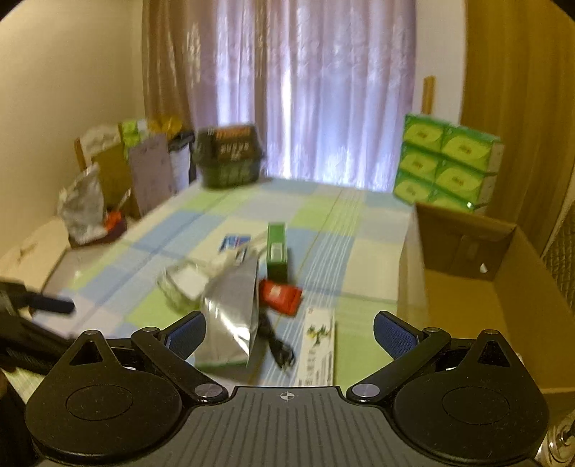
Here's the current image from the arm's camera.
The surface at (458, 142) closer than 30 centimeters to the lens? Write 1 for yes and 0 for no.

0

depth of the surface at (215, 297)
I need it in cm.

33.6

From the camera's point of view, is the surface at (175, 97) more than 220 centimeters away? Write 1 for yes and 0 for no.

0

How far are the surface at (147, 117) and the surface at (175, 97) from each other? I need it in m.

0.291

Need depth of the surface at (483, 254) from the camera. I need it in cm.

39.8

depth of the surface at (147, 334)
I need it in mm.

81

